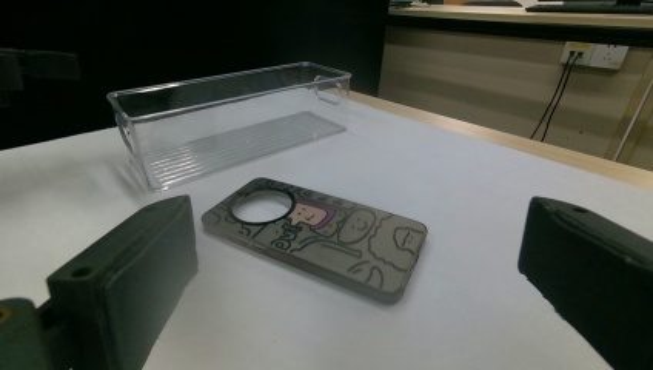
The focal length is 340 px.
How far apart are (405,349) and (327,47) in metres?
1.074

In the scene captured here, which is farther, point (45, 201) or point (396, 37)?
point (396, 37)

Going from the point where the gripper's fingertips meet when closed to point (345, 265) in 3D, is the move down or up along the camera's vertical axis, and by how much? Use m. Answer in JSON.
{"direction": "down", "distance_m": 0.046}

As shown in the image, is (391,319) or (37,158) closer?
(391,319)

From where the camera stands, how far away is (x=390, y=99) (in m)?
1.740

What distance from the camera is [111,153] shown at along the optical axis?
39.1 centimetres

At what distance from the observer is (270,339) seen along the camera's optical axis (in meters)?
0.183

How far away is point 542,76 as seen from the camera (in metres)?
1.259

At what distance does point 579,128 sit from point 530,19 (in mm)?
525

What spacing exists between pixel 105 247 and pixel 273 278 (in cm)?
16.6

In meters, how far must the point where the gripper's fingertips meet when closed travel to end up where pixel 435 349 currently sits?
0.114

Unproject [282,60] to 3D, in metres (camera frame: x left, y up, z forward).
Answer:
(0.128, 0.364, 0.985)

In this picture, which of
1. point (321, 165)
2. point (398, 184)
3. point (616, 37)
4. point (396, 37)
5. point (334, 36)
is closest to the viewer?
point (398, 184)

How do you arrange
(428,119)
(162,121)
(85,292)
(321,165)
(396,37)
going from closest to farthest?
(85,292) → (162,121) → (321,165) → (428,119) → (396,37)

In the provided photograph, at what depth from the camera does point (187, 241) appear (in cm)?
8.4

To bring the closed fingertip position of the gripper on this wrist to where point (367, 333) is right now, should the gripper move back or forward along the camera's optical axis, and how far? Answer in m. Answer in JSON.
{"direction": "forward", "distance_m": 0.073}

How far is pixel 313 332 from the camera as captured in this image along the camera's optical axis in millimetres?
187

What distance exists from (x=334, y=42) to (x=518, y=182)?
37.19 inches

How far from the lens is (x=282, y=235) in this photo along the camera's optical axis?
0.793 feet

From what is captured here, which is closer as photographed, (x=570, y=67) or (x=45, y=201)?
(x=45, y=201)

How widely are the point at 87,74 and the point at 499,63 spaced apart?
1.383 metres

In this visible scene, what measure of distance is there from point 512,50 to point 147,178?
1.428m

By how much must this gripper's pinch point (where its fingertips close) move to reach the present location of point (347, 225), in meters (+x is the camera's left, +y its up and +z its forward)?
(-0.007, -0.024, 0.138)

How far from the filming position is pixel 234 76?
1.356 ft

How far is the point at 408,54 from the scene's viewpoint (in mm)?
1579

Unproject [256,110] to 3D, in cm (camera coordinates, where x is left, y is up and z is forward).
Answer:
(7.2, 7.7, 34.5)

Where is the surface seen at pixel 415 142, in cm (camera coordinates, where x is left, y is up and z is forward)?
(-10.9, 5.1, 40.9)
